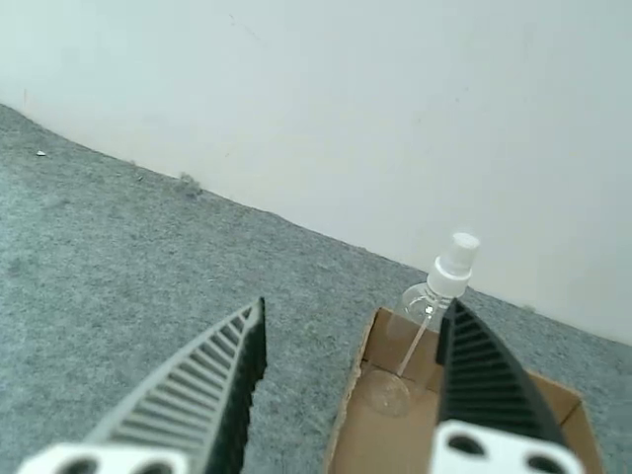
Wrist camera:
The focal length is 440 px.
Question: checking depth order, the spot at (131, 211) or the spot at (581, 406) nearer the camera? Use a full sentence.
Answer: Out of the spot at (131, 211) and the spot at (581, 406), closest to the camera is the spot at (581, 406).

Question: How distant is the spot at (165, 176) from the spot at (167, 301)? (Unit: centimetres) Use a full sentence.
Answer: The real-world distance between the spot at (167, 301) and the spot at (165, 176) is approximately 21.0 cm.

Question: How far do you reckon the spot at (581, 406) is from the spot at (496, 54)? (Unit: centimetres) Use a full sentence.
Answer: The direct distance between the spot at (581, 406) and the spot at (496, 54) works out to 29.3 cm.

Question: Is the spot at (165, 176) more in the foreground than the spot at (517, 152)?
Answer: No.

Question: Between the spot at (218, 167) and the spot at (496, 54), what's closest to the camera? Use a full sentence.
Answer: Between the spot at (218, 167) and the spot at (496, 54), the one more in the foreground is the spot at (496, 54).

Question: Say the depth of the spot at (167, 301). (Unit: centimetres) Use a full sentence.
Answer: The spot at (167, 301) lies at roughly 34.8 cm from the camera.

